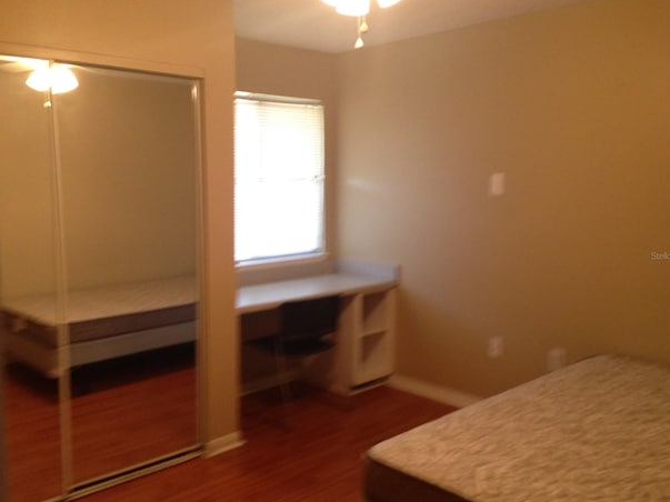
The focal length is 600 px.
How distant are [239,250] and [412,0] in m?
1.92

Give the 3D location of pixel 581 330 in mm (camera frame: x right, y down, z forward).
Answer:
(1404, 452, 3402)

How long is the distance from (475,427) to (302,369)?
2.24 metres

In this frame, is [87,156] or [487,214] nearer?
[87,156]

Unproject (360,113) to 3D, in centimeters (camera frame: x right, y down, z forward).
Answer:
(19, -101, 441)

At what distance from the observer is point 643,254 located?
3125 millimetres

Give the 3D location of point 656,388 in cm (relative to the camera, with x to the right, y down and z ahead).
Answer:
(149, 64, 277)

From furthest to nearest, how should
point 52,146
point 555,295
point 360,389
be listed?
point 360,389, point 555,295, point 52,146

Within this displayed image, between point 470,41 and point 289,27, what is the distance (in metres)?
1.12

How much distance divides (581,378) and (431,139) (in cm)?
182

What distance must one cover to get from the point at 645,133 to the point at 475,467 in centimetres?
202

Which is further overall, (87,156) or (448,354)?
(448,354)

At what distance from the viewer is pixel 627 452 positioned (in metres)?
2.16

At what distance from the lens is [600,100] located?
3.21m

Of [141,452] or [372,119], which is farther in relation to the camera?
[372,119]

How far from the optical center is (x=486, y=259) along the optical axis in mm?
3780

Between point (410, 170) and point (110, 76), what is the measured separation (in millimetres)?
2051

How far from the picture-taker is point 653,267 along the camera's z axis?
3.10 m

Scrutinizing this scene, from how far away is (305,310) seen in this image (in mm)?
3643

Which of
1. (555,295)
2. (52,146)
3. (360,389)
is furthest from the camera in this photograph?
(360,389)

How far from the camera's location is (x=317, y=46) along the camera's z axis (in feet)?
13.8

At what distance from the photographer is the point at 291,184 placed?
4345 millimetres

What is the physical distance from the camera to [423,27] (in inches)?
148
